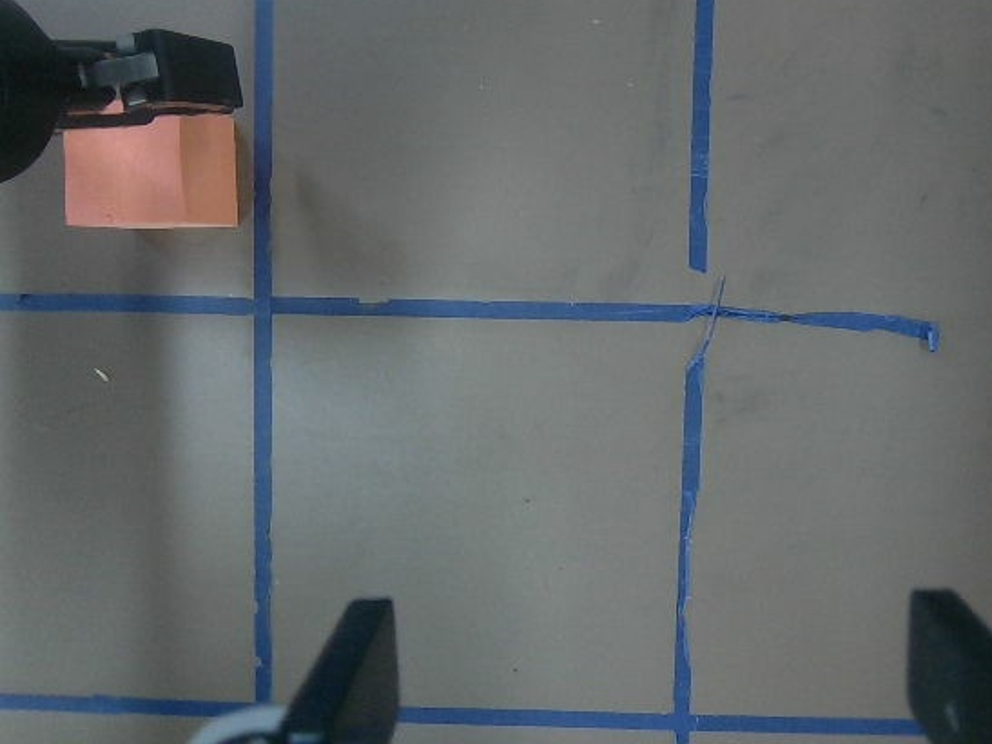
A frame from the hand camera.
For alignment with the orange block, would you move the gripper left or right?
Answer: left
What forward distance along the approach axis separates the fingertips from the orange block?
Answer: 26.3 centimetres
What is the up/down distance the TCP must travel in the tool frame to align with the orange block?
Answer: 9.9 centimetres up
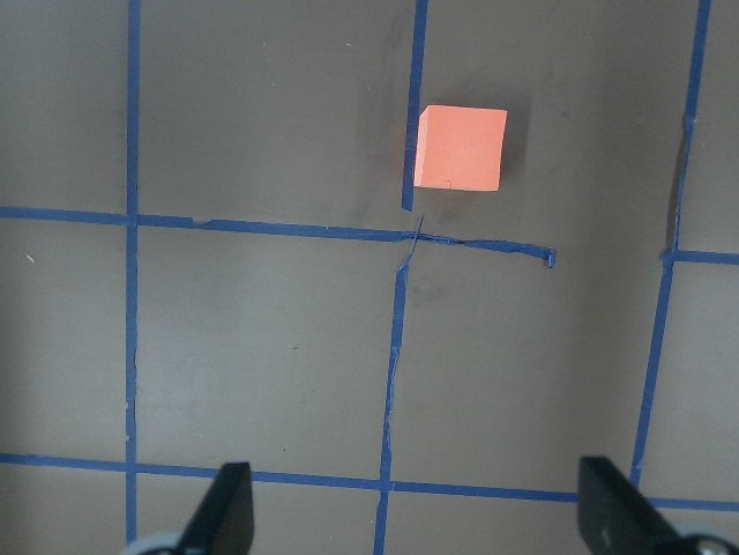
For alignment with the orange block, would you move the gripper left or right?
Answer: right
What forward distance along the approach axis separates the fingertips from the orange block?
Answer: 26.6 centimetres
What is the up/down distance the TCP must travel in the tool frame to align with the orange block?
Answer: 13.8 centimetres up
